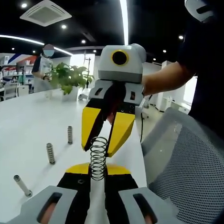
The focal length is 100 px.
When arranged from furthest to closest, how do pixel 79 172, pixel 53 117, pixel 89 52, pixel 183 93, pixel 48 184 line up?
pixel 89 52 → pixel 183 93 → pixel 53 117 → pixel 48 184 → pixel 79 172

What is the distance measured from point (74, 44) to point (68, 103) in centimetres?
482.1

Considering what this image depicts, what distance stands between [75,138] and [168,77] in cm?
36.7

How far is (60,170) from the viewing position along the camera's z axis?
17.5 centimetres

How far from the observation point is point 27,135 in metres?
0.25

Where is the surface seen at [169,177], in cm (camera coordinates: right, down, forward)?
(13.9, 14.6, 17.1)

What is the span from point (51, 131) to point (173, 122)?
41.6 centimetres

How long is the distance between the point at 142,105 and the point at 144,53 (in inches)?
4.25

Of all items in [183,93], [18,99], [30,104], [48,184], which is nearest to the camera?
[48,184]

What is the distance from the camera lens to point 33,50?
10.277 ft

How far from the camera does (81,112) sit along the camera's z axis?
0.55 metres

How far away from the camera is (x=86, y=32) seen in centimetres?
296.2

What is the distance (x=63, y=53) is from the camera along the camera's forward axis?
14.545 ft

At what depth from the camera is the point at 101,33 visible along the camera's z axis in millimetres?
3059

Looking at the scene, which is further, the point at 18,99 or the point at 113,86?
the point at 18,99

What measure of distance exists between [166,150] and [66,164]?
277 mm

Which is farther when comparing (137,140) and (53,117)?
(53,117)

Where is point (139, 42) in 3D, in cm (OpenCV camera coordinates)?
(120.4, -285.4, 333.1)

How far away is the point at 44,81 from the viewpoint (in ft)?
3.83

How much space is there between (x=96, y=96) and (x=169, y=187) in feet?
0.76

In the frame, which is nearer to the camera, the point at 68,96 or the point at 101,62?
the point at 101,62

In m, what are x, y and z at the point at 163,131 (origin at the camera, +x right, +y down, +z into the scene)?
(0.172, 0.061, 0.300)

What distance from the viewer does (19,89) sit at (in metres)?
1.87
